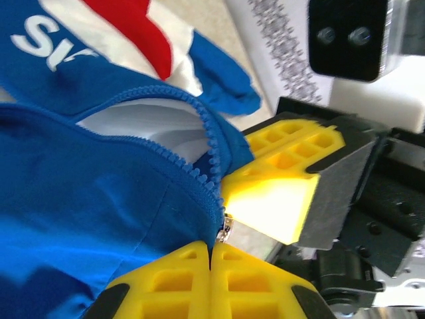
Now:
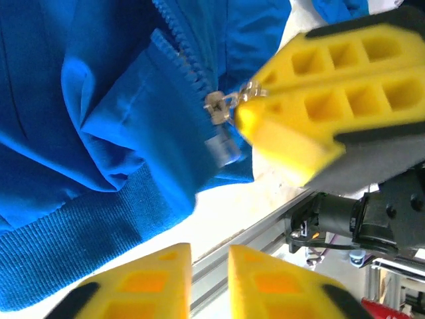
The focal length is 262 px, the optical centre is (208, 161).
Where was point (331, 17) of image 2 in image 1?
[224, 110]
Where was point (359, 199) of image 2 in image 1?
[311, 259]
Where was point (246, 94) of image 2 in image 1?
moved
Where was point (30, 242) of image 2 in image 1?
out of view
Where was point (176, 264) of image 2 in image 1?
on the gripper
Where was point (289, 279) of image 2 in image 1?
on the gripper
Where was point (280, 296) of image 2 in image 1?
on the gripper
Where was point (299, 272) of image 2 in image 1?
on the gripper
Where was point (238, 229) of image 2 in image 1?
out of view
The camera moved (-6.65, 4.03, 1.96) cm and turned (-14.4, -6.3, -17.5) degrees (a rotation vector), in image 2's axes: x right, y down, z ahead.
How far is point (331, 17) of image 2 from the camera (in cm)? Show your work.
Match in image 1: (224, 110)
Lens distortion: small
Corrected for the turn = (224, 110) rotated by (14.4, 6.3, 17.5) degrees = (282, 49)
Disparity in x = 282 - 331 = -49 px
Pixels from centre = 282 - 208 = 74 px
Depth = (focal length * move right - pixels from centre * move ahead) / disparity = (262 * (-6.65) - 74 * 1.96) / (-49) = (-1742.3 - 145.04) / (-49) = -1887.34 / (-49) = 38.5 cm
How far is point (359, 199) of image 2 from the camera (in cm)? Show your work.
Match in image 1: (311, 259)
Lens distortion: small
Corrected for the turn = (311, 259) rotated by (14.4, 6.3, 17.5) degrees = (312, 222)
Disparity in x = 312 - 359 = -47 px
Pixels from centre = 312 - 208 = 104 px
Depth = (focal length * move right - pixels from centre * move ahead) / disparity = (262 * (-6.65) - 104 * 1.96) / (-47) = (-1742.3 - 203.84) / (-47) = -1946.14 / (-47) = 41.4 cm
